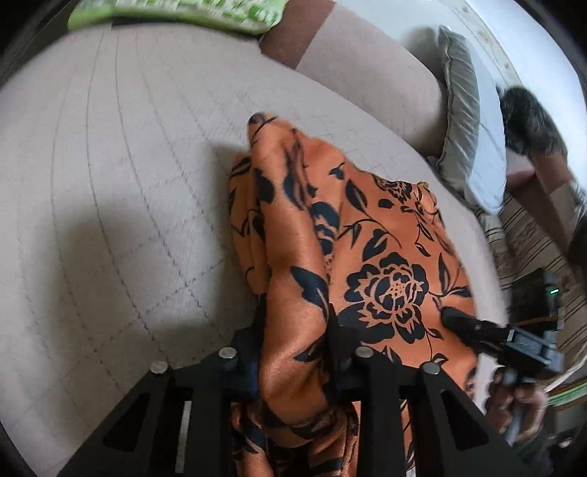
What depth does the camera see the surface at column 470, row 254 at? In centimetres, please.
I'd estimate 44.0 centimetres.
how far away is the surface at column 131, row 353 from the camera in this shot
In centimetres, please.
That's 9.9 centimetres.
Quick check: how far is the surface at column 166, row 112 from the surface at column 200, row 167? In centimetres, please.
Roughly 8.7 centimetres.
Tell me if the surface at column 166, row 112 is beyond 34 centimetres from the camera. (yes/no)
No.
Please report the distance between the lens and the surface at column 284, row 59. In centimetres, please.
It's 38.8 centimetres away.
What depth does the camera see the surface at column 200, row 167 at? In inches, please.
The surface at column 200, row 167 sits about 6.8 inches away.
